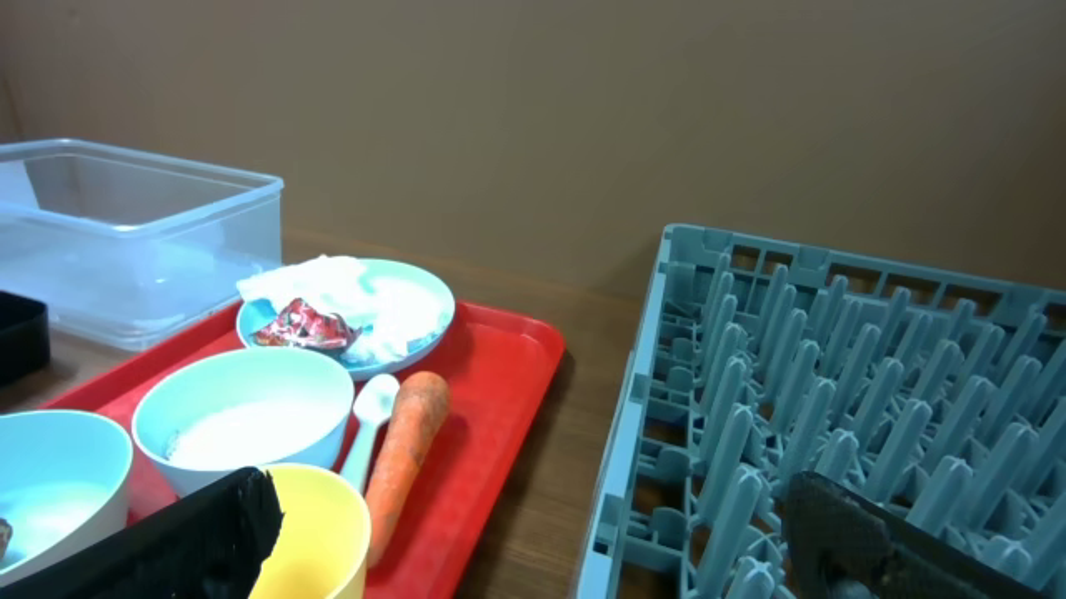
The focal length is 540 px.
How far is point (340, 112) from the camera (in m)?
0.643
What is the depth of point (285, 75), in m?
0.644
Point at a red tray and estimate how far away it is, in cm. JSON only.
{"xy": [497, 355], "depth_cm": 48.3}
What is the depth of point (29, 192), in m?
0.593
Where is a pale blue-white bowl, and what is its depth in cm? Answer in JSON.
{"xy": [64, 446], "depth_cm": 29.5}
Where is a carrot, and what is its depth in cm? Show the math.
Pixel: (420, 408)
Edges: (376, 461), (416, 474)
Span in the image = √((416 - 376)² + (474 - 461)²) = 42 px
Physical span ≈ 2.5 cm
Depth = focal length × physical span / span in the image = 540 × 2.5 / 42 = 32.1 cm
